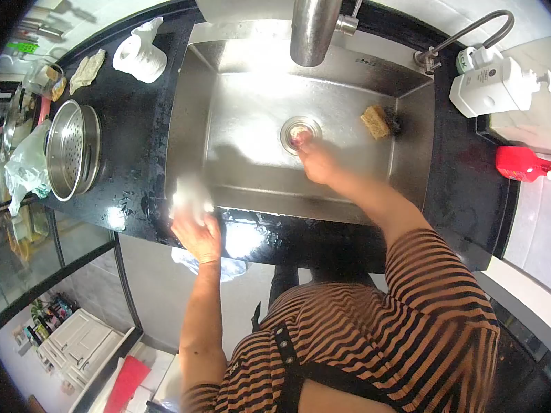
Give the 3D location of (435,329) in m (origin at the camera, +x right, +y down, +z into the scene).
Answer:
(0.132, 0.105, 0.118)

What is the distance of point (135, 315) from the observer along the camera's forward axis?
1377 millimetres

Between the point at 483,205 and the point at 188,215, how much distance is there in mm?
715

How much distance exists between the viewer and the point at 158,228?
0.434 m

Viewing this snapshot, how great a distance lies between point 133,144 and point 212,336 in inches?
17.01

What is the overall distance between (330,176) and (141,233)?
465 millimetres

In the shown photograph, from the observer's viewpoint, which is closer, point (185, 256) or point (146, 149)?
point (146, 149)

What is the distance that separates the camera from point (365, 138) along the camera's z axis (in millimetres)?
524

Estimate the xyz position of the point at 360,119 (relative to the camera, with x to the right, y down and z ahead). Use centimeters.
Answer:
(22.6, -23.5, 50.7)

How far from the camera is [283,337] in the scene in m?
0.241

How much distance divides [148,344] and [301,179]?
1887 mm

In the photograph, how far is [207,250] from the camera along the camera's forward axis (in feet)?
1.256

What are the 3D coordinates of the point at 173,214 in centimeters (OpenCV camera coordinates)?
(-20.4, 1.5, 39.3)

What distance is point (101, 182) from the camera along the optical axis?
0.430 m

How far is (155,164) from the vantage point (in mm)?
399

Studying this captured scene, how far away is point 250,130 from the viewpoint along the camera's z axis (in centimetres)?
59.7

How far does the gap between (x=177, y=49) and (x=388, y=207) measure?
539mm

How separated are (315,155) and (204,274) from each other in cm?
35.8

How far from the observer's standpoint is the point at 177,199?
388 millimetres
